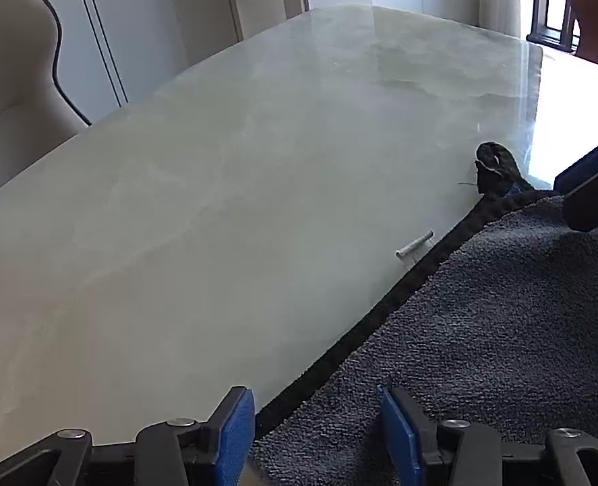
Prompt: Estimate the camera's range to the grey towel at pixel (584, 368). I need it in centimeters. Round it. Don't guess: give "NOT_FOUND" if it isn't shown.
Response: around 15 cm

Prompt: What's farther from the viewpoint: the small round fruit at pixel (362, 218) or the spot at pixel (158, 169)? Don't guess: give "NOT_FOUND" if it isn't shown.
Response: NOT_FOUND

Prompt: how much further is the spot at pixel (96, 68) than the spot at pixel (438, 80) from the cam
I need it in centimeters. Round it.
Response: around 73 cm

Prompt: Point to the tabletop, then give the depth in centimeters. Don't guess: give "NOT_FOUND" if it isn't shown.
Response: (180, 232), 25 cm

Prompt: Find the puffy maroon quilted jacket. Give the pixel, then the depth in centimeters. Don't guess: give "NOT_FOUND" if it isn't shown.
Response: NOT_FOUND

